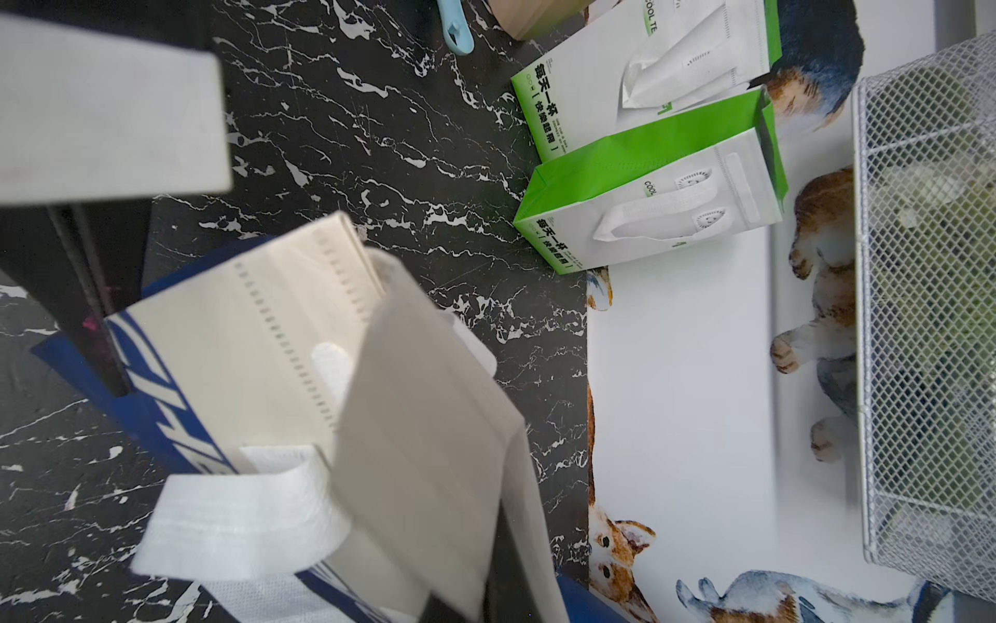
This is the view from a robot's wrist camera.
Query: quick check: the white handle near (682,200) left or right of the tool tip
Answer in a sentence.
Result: Measured against the claw, the white handle near (682,200) lies right.
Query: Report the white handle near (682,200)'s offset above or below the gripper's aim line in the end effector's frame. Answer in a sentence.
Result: The gripper's vertical error to the white handle near (682,200), expressed in its own frame, is 3.2 cm up.
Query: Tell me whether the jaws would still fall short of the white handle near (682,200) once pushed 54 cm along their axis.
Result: No.
